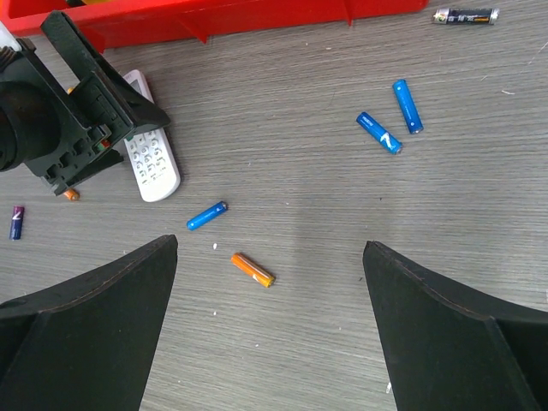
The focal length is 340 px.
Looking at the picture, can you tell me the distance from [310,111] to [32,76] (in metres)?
0.21

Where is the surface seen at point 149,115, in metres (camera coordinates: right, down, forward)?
(-0.115, -0.082, 0.304)

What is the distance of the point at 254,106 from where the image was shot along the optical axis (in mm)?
313

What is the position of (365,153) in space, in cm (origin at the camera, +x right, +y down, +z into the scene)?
(7.3, -4.2, 27.1)

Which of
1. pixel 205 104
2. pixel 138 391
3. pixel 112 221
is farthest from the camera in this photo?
pixel 112 221

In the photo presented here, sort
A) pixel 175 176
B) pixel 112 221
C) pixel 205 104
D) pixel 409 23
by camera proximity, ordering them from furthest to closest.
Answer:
pixel 112 221
pixel 205 104
pixel 175 176
pixel 409 23

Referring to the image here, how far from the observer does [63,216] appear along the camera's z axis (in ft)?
1.31

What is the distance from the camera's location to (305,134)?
0.957ft

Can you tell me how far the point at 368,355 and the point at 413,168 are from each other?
0.15 metres

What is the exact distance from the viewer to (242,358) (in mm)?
295

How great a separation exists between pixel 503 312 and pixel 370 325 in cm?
20.2

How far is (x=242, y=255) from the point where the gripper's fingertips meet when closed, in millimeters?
159

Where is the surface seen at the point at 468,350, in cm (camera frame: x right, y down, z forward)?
(4.1, 3.1, 7.0)

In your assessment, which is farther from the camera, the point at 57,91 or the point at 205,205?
the point at 205,205

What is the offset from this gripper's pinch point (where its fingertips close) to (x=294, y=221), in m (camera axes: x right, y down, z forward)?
(0.020, -0.004, 0.139)

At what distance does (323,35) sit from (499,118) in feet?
0.52

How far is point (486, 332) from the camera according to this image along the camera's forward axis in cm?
6.4

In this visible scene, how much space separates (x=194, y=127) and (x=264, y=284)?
6.73 inches

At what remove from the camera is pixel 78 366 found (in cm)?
7.6

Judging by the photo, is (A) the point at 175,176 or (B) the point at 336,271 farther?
(A) the point at 175,176

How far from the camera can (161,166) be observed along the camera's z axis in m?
0.32

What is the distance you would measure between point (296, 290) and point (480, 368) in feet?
0.73

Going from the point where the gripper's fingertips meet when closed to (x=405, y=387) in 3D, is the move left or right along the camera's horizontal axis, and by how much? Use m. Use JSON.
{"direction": "right", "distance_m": 0.043}

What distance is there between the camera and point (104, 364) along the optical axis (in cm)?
8.8

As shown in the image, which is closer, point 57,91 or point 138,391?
point 138,391

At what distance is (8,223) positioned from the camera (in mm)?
436

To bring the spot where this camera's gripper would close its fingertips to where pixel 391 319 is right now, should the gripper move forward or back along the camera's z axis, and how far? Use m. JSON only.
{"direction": "back", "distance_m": 0.035}
